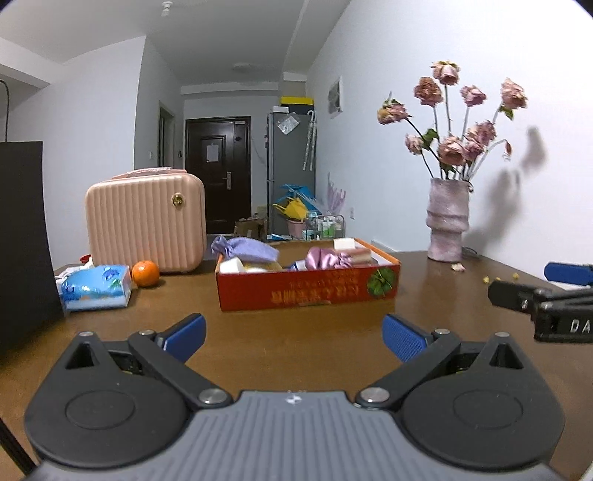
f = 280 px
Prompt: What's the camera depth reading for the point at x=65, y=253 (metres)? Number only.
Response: 2.40

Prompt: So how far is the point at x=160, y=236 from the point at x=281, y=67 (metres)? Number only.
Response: 3.93

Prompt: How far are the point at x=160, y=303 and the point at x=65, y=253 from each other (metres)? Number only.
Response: 3.11

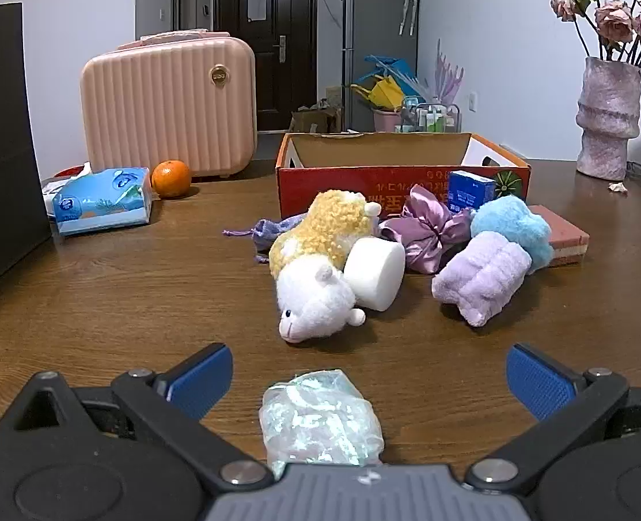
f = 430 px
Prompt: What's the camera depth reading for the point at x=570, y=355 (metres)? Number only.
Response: 0.29

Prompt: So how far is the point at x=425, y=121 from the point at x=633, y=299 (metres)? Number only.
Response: 1.93

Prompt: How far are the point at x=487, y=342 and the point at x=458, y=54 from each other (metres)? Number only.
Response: 2.22

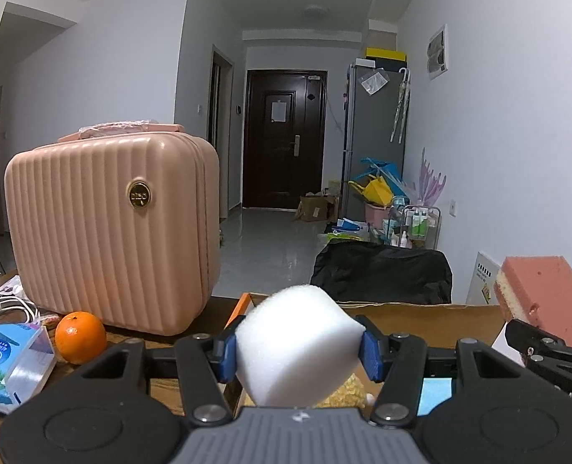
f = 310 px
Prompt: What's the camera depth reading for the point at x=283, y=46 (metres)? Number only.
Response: 4.06

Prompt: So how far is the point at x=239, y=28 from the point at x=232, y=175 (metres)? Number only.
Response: 2.15

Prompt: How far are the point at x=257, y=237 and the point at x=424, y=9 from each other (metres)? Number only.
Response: 2.80

